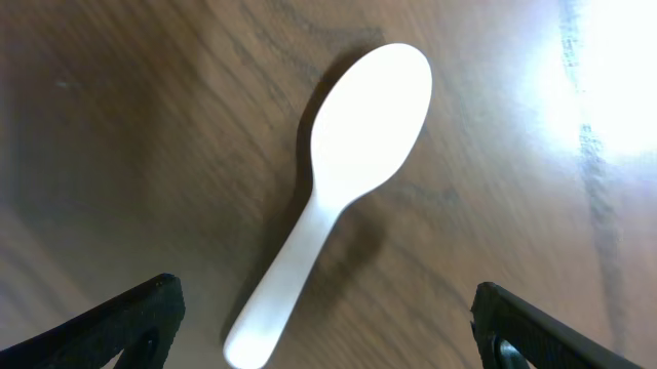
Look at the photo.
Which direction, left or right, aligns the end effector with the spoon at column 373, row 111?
right

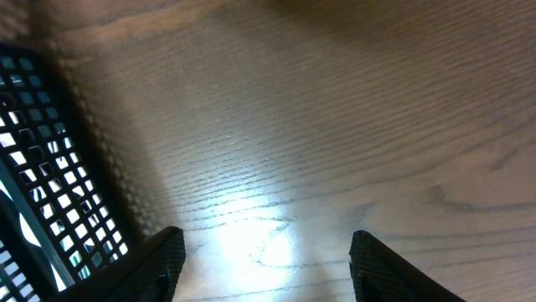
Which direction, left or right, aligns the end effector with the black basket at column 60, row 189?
left

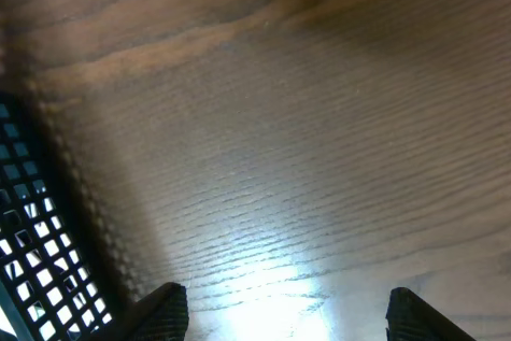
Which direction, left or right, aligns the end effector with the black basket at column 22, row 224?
left

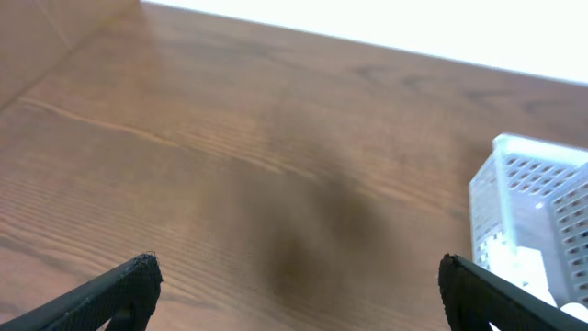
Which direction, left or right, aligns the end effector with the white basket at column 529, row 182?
right

